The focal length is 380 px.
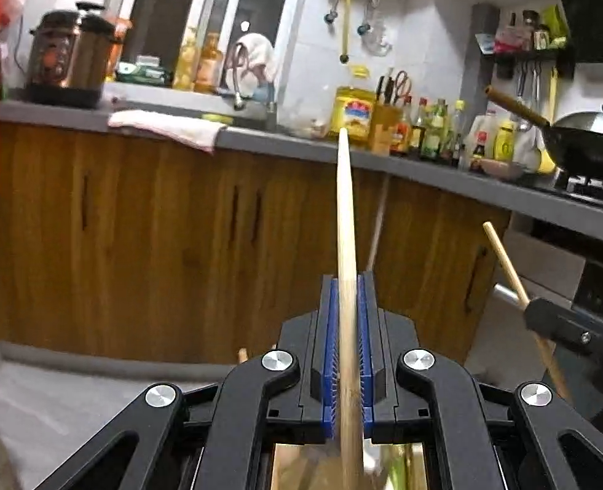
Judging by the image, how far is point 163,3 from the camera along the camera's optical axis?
1303mm

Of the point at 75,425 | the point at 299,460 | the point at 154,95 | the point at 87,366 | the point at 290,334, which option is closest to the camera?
the point at 290,334

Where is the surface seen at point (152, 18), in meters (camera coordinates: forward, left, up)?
(1.309, 0.668, 0.920)

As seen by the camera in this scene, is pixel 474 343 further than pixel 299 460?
Yes

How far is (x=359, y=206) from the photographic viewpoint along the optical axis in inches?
43.08

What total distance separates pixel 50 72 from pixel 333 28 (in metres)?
1.135

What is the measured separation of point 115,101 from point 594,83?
5.256 ft

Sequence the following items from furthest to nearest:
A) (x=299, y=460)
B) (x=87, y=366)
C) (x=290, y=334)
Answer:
(x=87, y=366) → (x=299, y=460) → (x=290, y=334)

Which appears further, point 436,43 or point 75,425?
point 436,43

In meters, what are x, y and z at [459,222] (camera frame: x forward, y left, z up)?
(0.792, -0.350, 0.046)

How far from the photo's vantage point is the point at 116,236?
912 mm

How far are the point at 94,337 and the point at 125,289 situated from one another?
0.204 metres

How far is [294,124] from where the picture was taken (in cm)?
136.5

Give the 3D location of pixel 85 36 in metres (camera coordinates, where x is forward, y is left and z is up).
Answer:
(0.807, 0.623, 0.538)

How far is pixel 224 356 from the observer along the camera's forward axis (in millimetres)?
1130

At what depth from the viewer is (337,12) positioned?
1.380 meters

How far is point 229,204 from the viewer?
3.211 feet

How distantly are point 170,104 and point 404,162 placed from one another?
36.34 inches

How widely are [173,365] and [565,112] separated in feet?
5.004

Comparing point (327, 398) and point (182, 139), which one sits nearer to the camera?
point (327, 398)

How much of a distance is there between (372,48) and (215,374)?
142.9cm

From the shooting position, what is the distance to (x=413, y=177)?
923 mm

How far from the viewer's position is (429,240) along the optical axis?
0.895m
